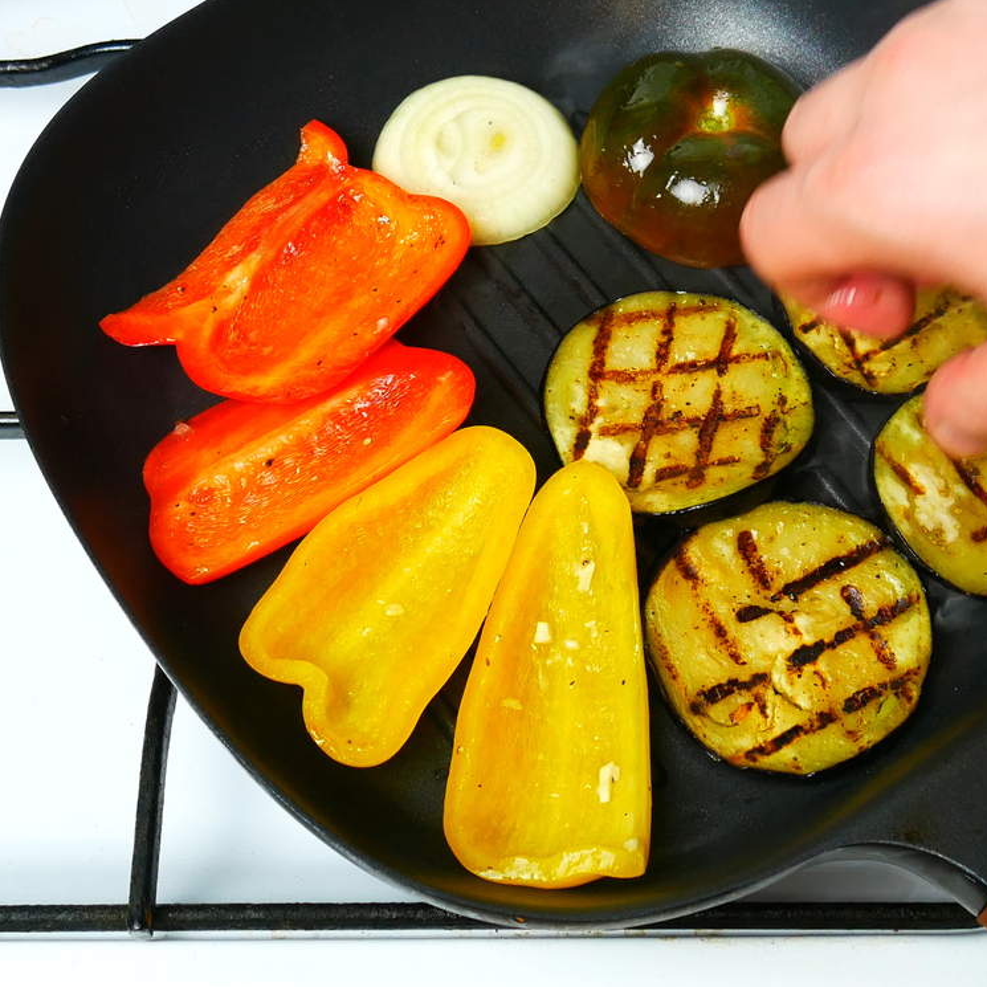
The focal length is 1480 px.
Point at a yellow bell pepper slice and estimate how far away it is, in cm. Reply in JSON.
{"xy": [555, 704], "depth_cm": 33.8}
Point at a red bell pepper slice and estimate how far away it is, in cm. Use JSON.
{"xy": [301, 278], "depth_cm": 37.5}
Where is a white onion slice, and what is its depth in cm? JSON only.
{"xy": [484, 154], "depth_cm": 39.2}
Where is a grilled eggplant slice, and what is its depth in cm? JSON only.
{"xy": [678, 398], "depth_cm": 37.4}
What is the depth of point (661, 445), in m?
0.374
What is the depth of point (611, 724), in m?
0.336
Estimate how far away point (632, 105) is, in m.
0.390
